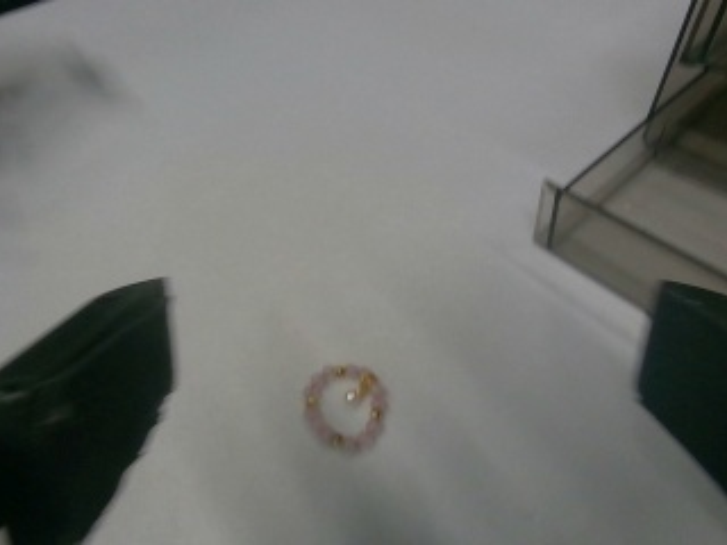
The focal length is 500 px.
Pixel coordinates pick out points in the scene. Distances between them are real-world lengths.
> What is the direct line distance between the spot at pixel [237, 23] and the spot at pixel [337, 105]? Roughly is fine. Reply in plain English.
The spot at pixel [237, 23] and the spot at pixel [337, 105] are 6 in apart.
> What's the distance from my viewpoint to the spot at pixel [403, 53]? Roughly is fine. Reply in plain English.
From where the picture was taken, the spot at pixel [403, 53] is about 11 in away.
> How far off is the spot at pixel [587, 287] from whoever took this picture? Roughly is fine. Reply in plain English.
The spot at pixel [587, 287] sits 7 in from the camera.
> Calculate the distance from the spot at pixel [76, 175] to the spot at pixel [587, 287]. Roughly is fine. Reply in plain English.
The distance of the spot at pixel [76, 175] from the spot at pixel [587, 287] is about 10 in.
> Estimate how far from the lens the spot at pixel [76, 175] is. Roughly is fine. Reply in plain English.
Relative to the camera, the spot at pixel [76, 175] sits at a depth of 10 in.
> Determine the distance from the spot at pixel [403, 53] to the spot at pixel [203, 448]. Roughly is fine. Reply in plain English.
The spot at pixel [203, 448] lies at a distance from the spot at pixel [403, 53] of about 9 in.
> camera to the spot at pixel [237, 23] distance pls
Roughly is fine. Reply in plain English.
The spot at pixel [237, 23] lies at roughly 14 in from the camera.
